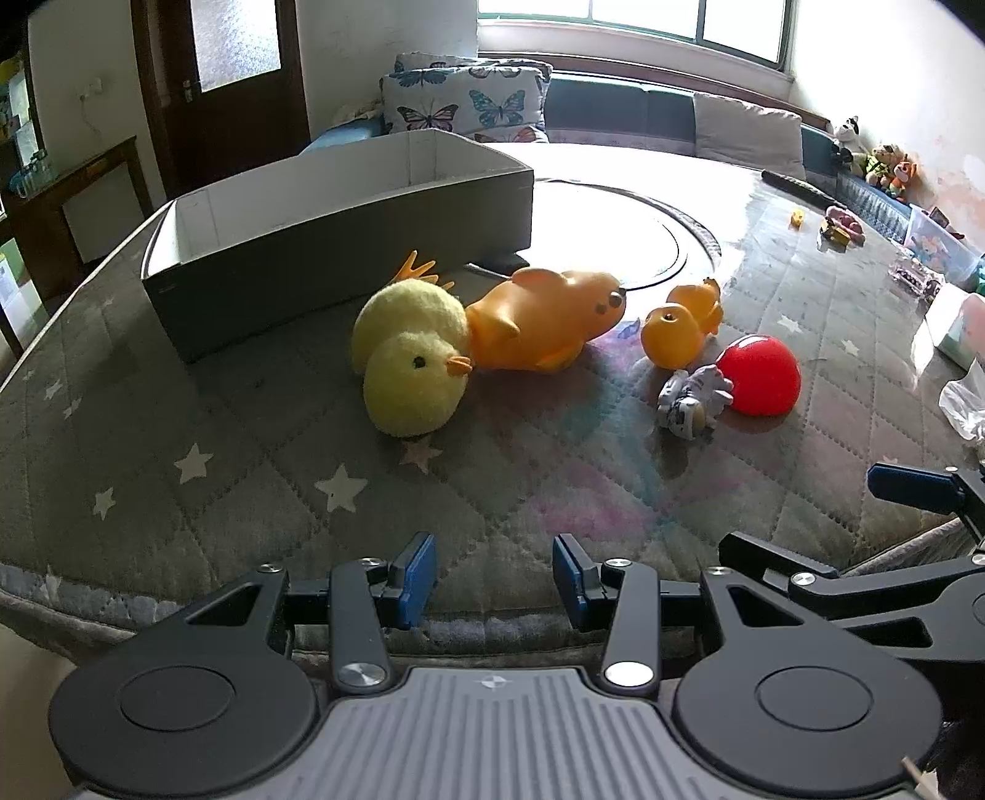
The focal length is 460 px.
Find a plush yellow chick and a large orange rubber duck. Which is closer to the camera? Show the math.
Plush yellow chick: pixel (410, 360), depth: about 19.9 cm
Large orange rubber duck: pixel (542, 320), depth: about 23.2 cm
Depths: 19.9 < 23.2
Closer: plush yellow chick
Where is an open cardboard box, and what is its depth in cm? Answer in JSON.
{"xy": [345, 216], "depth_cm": 25.3}
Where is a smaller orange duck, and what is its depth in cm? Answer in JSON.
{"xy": [681, 327], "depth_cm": 23.7}
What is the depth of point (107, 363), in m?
0.271
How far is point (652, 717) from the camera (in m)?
0.051
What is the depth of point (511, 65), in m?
1.412
